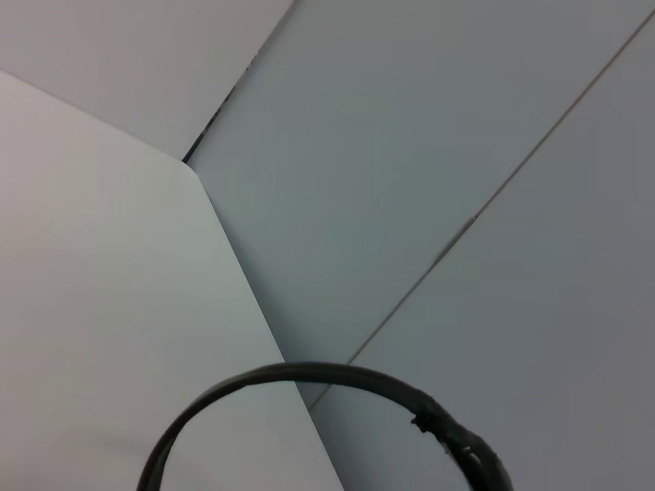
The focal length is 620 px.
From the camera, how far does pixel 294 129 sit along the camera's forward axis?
0.66 metres

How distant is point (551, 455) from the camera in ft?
1.22

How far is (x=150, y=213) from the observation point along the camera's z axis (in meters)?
0.61

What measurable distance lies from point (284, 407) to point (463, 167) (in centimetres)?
23.7

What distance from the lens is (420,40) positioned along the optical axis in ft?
1.86

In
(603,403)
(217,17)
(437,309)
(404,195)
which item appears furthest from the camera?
(217,17)

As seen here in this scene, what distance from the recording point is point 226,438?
0.41 m

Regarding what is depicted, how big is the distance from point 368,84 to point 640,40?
0.25 m

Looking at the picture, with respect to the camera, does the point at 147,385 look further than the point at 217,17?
No

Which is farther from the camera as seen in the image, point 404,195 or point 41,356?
point 404,195

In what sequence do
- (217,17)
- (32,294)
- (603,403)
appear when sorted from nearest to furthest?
(603,403) → (32,294) → (217,17)

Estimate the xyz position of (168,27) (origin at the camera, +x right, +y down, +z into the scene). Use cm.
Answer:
(-18.1, -24.0, 68.0)

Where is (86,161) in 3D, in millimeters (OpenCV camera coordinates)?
(-240, -83, 606)

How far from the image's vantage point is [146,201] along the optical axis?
62.2 centimetres

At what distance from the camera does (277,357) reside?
0.54 meters

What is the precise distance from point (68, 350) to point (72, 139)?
0.31 meters

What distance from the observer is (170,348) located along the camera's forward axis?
0.45 metres

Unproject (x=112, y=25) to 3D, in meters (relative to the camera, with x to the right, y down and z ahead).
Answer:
(-0.233, -0.233, 0.656)

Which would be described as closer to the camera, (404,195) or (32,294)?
(32,294)

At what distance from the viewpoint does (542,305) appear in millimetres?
411

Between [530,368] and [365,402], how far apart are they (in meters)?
0.14

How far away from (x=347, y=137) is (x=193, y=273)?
0.20m

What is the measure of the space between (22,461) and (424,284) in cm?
30.0
